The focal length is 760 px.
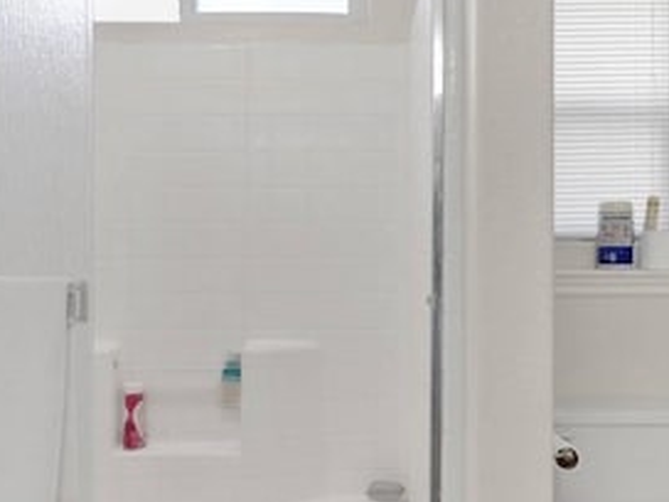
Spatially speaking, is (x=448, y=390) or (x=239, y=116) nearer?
(x=448, y=390)

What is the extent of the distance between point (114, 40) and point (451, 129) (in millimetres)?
1311

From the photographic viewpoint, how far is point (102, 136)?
2.41m

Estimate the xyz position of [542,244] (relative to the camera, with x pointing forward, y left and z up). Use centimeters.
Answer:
(140, -39, 1)

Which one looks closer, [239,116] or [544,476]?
[544,476]

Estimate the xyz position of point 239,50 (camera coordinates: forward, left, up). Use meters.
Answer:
(2.38, 0.29, 0.62)

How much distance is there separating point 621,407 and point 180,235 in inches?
55.6

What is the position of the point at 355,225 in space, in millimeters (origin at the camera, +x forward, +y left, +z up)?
(2372, -67, 79)

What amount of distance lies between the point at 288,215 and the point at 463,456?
108 centimetres

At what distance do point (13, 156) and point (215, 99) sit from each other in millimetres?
964

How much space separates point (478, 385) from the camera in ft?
4.65

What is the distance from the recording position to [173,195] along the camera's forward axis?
2.40m

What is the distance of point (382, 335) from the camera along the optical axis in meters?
2.15

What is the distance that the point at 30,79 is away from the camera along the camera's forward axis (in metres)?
1.52

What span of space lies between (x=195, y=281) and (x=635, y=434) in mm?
1378

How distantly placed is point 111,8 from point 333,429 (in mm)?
1432

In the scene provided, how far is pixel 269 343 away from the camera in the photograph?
7.62 feet

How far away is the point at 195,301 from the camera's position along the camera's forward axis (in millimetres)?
2404

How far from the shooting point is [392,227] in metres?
2.20

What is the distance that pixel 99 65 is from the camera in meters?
2.39
